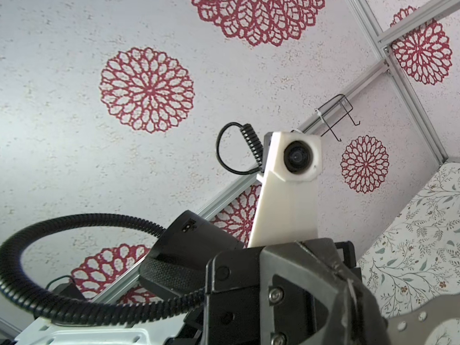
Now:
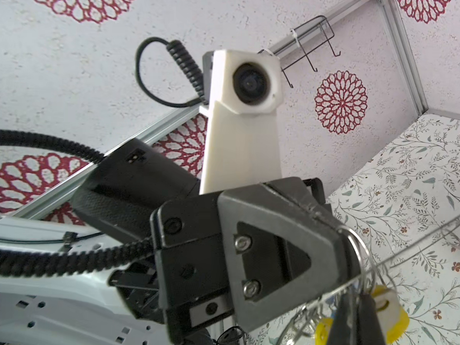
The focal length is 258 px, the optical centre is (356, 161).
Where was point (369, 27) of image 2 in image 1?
[382, 95]
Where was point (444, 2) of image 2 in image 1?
[447, 67]
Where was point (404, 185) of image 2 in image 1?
[436, 237]
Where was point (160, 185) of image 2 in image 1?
moved
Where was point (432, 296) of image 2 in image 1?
out of view
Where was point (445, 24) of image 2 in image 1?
[451, 84]
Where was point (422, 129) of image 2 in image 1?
[445, 179]
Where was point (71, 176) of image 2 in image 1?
[136, 263]
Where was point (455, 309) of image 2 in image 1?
out of view
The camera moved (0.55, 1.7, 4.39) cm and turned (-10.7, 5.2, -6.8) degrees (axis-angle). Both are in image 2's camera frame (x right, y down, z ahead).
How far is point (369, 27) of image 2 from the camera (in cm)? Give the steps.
Same point in image 1: (382, 95)
Lens distortion: small, but non-square pixels can throw off triangulation
Depth ≈ 72.3 cm
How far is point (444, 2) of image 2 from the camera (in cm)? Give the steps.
Same point in image 1: (447, 67)
Lens distortion: small, but non-square pixels can throw off triangulation
Depth ≈ 59.1 cm
